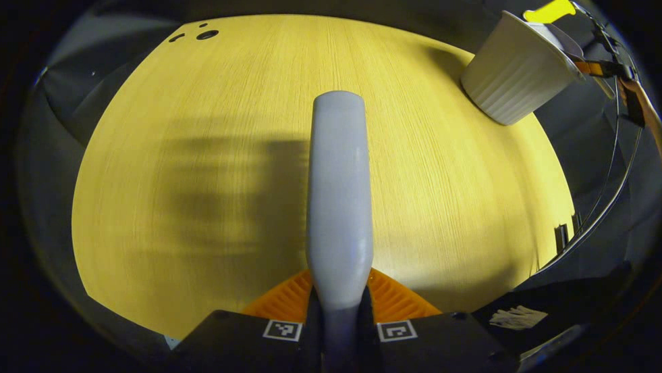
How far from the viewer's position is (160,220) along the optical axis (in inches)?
6.42

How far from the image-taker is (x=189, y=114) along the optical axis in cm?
21.0

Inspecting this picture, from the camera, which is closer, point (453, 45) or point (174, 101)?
point (174, 101)

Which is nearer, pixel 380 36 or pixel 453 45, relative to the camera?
pixel 380 36

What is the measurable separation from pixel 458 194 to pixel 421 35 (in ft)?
1.75

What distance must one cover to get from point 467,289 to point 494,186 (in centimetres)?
17.3

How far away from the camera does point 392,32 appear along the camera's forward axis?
0.39 m

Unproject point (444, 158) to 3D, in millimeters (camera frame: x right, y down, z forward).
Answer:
(148, -39, 252)

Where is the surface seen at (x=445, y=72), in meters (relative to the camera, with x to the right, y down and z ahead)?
(0.240, -0.268, 0.349)

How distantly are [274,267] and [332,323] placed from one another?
96mm

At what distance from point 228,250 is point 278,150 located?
122 mm

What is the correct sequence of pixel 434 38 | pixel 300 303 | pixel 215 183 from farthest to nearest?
pixel 434 38 → pixel 215 183 → pixel 300 303

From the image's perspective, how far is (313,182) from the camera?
10.8 centimetres

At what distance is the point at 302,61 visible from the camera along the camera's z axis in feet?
0.91

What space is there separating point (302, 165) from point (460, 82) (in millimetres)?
400

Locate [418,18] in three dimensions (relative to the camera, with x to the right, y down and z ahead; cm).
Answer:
(23.0, -50.3, 37.0)

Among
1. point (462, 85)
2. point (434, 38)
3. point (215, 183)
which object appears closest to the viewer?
point (215, 183)

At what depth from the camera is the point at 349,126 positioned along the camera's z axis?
0.377ft

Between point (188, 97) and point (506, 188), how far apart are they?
0.49 metres

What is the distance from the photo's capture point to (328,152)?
0.11m

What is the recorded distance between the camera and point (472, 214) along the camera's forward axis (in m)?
0.23

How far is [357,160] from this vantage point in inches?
4.32

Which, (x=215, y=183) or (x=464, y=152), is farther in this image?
(x=464, y=152)
